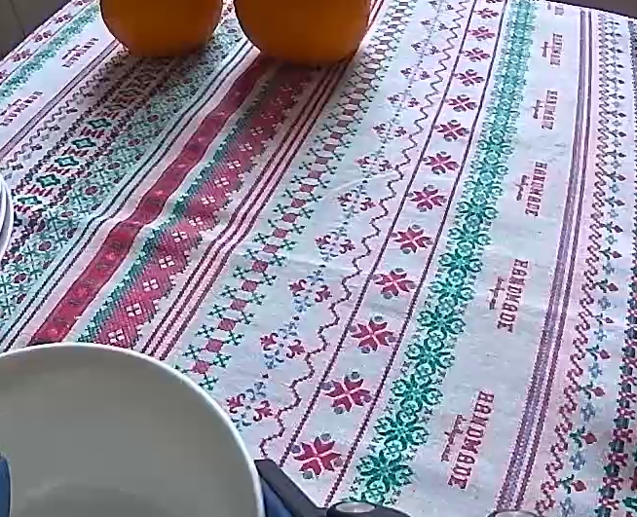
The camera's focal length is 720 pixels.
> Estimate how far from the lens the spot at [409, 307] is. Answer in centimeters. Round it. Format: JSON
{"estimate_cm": 29}
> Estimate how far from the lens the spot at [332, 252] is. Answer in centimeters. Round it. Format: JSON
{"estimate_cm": 32}
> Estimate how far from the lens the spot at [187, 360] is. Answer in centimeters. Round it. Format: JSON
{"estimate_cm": 28}
